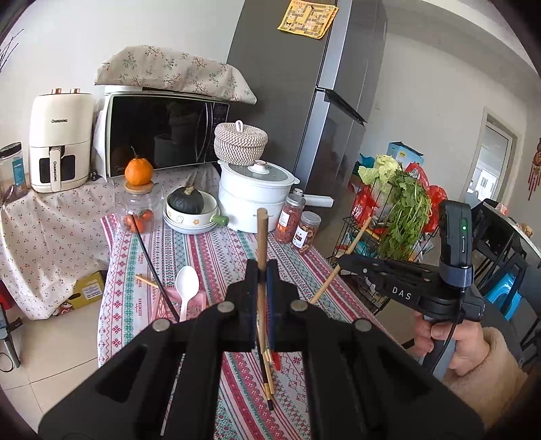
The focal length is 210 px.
- pixel (278, 139)-pixel (262, 360) closer to camera: Pixel (262, 360).
- d(pixel (229, 35), pixel (262, 360)): 1315 mm.
- direct distance pixel (220, 332)–pixel (278, 139): 851 mm.
- how much farther pixel (132, 119) is than pixel (220, 332): 399 mm.
- foreground pick, pixel (307, 315) vs pixel (229, 35): Pixel (307, 315).
- camera depth of pixel (265, 376): 266 mm.
